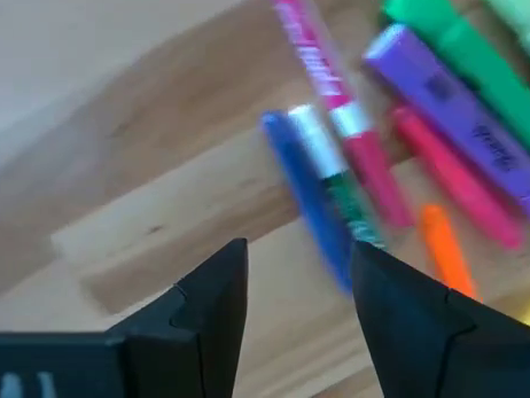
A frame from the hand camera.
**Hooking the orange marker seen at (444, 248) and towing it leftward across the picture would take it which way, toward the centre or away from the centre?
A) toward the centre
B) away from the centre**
A

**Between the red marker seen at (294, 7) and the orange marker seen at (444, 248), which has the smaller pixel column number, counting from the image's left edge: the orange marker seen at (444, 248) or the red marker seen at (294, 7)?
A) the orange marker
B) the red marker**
B

